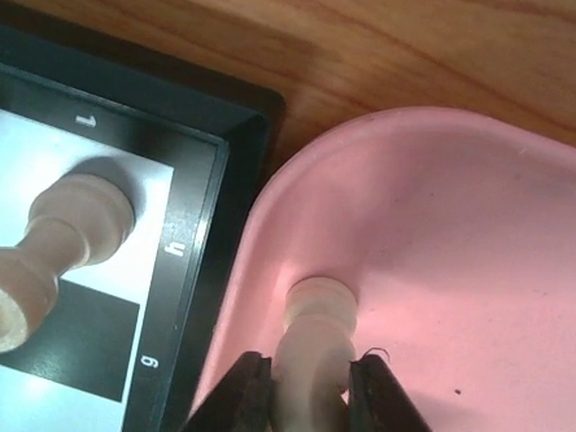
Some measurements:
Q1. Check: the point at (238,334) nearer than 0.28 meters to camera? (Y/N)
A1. Y

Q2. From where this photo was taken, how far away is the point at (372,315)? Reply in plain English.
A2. Roughly 0.116 meters.

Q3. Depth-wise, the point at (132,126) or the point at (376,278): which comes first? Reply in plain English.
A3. The point at (132,126) is closer.

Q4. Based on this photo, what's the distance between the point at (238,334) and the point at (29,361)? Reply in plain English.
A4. Best guess: 0.049 meters.

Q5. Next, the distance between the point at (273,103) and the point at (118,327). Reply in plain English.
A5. Approximately 0.059 meters.

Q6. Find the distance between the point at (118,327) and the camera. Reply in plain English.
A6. About 0.110 meters from the camera.

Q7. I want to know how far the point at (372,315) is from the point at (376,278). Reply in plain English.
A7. 0.011 meters or so.

